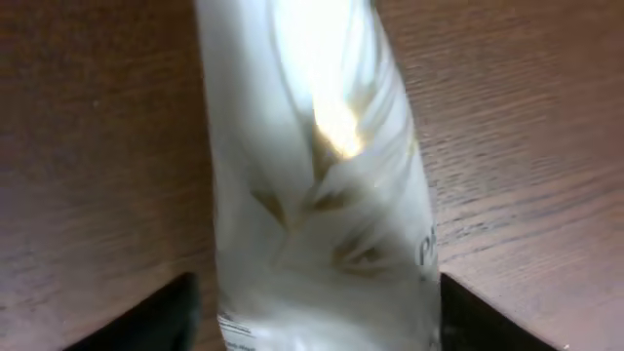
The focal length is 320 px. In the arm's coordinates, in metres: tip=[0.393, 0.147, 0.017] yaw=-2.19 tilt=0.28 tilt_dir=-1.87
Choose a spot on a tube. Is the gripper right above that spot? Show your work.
Tube: at (322, 175)
Going straight down, the gripper lands at: (308, 290)
Gap right in the picture ≈ 0.003 m
Gap up in the picture ≈ 0.038 m
Picture right, in the arm's axes = (cos(yaw), sin(yaw)) = (cos(-2.19), sin(-2.19)) = (-0.580, -0.814)
Picture up, in the arm's axes = (-sin(yaw), cos(yaw)) = (0.814, -0.580)
Move = gap right * picture right + gap up * picture up = 0.003 * (-0.580, -0.814) + 0.038 * (0.814, -0.580) = (0.029, -0.024) m
New position = tip + move = (0.393, 0.147) + (0.029, -0.024) = (0.422, 0.123) m
Length of the move = sqrt(0.029^2 + (-0.024)^2) = 0.038 m
Lined up (within 0.02 m)? 0.038 >= 0.02, so no
